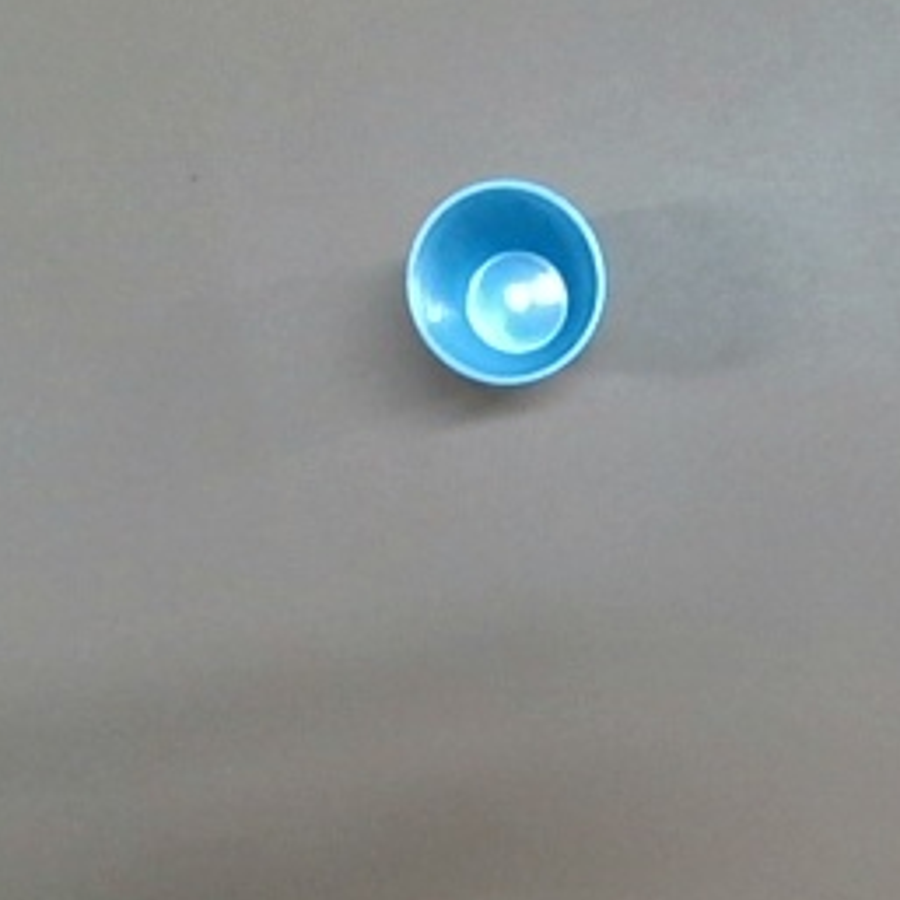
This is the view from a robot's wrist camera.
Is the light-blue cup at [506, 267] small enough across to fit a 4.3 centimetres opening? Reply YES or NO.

NO.

